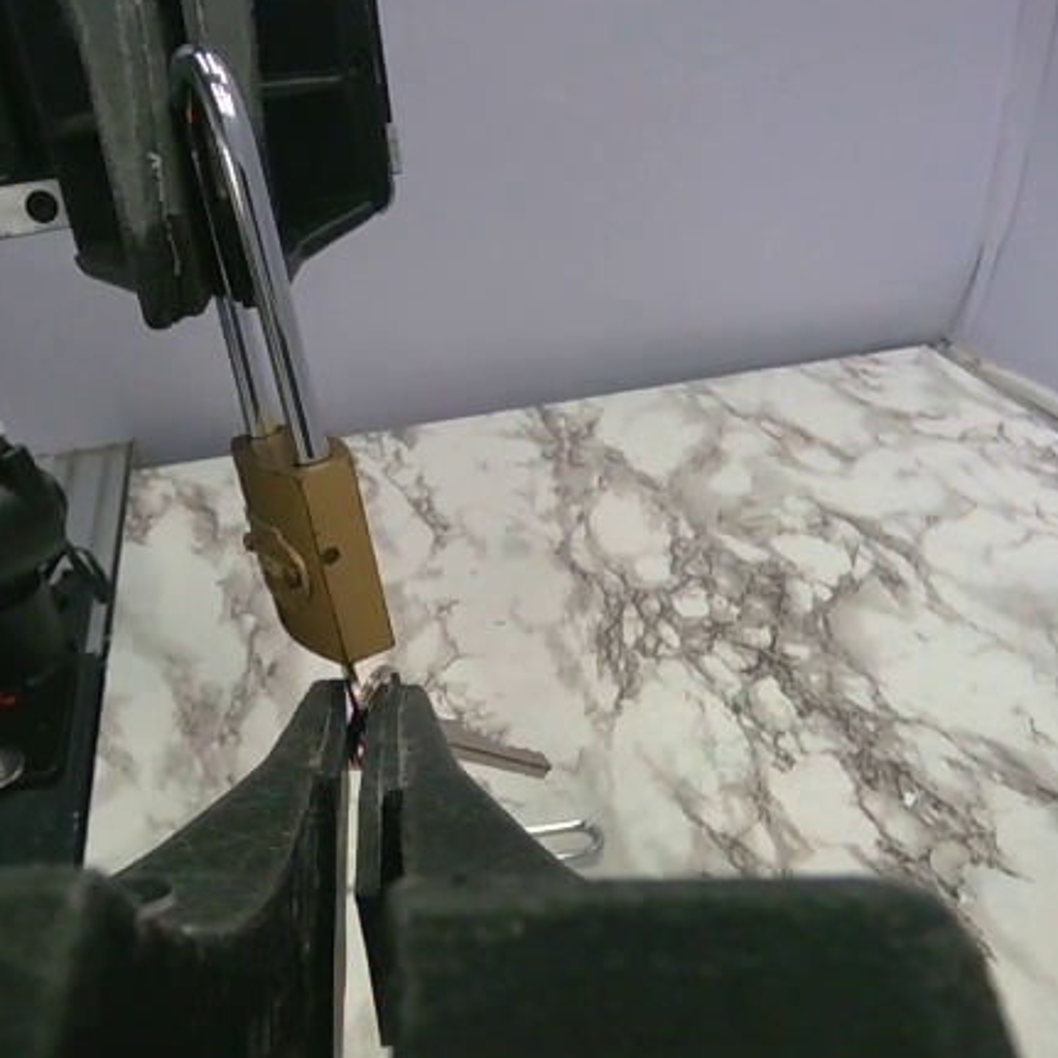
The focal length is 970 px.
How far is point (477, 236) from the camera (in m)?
0.769
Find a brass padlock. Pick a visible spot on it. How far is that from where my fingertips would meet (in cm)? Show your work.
Where the fingertips would meet: at (367, 697), depth: about 14.9 cm
Brass padlock: at (305, 536), depth: about 12.1 cm
Ahead = object depth - fingertip depth = 12.1 - 14.9 = -2.8 cm
Right of the fingertips: about -0.6 cm
Down from the fingertips: about -2.4 cm
Total distance = sqrt(ahead^2 + right^2 + down^2) = sqrt((-2.8)^2 + (-0.6)^2 + (-2.4)^2) = 3.7 cm
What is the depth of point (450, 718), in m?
0.532
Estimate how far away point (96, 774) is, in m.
0.521
